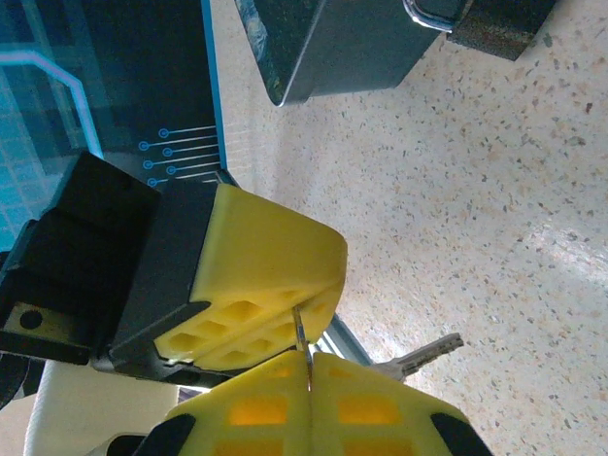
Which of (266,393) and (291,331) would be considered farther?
(291,331)

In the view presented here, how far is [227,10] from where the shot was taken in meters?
0.473

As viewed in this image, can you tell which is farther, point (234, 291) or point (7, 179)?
point (7, 179)

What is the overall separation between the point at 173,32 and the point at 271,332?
0.659m

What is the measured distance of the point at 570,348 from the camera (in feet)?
0.517

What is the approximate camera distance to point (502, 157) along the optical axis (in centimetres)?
16.7

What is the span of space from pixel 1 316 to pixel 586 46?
207mm

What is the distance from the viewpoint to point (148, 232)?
0.125 meters

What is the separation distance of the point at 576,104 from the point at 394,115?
10.6 centimetres

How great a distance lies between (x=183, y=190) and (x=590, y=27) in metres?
0.145

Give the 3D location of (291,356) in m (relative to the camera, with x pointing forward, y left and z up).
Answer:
(0.085, 0.003, -0.029)

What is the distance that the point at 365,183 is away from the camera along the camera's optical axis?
0.275 m

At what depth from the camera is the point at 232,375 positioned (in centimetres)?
13.5

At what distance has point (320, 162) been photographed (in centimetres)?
33.5

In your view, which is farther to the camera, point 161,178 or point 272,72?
point 161,178

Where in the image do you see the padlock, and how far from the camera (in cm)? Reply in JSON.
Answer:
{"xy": [499, 22], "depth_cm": 13.4}

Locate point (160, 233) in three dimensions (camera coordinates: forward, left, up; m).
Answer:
(0.119, 0.045, -0.002)

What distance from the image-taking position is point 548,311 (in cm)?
16.4
